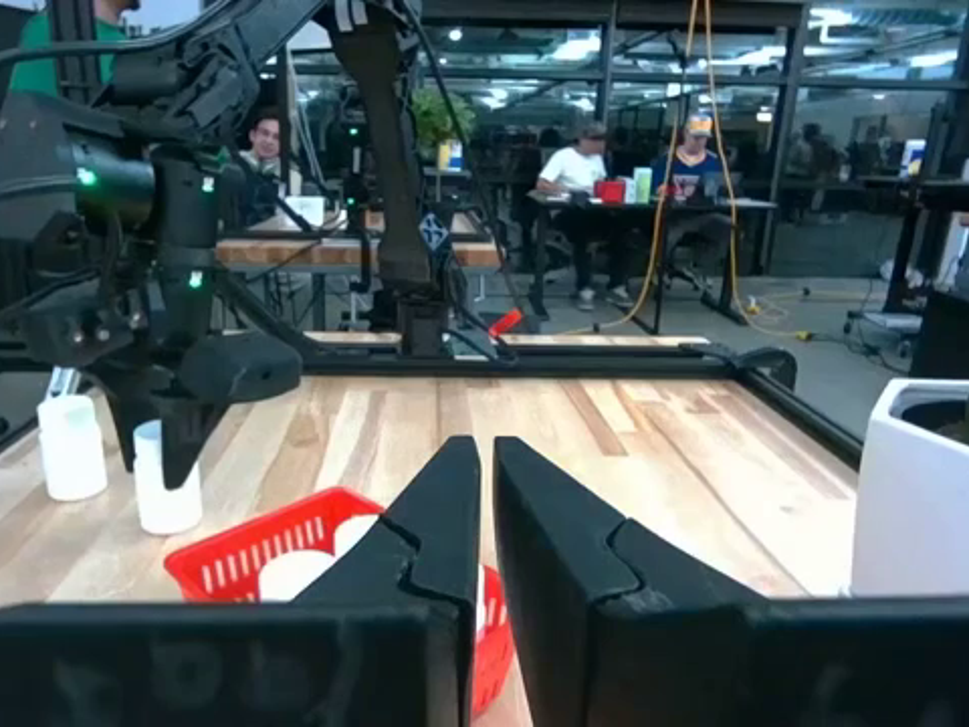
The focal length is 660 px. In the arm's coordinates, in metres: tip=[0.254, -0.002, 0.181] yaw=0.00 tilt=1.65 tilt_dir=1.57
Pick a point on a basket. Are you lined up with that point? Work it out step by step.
Basket: pixel (212, 566)
Where the gripper would land if it went straight down: below the image
Error right in the image ~ -0.126 m
Error up in the image ~ 0.196 m
Image right, in the arm's axes = (cos(yaw), sin(yaw)) = (cos(0.00), sin(0.00)) = (1.000, 0.000)
Image up, in the arm's axes = (-sin(yaw), cos(yaw)) = (0.000, 1.000)
Move = error right * image right + error up * image up = -0.126 * (1.000, 0.000) + 0.196 * (0.000, 1.000) = (-0.126, 0.196) m
New position = tip + move = (0.254, -0.002) + (-0.126, 0.196) = (0.128, 0.194) m
Distance to move = sqrt((-0.126)**2 + 0.196**2) = 0.233 m
Lined up (within 0.02 m)? 0.233 >= 0.02, so no
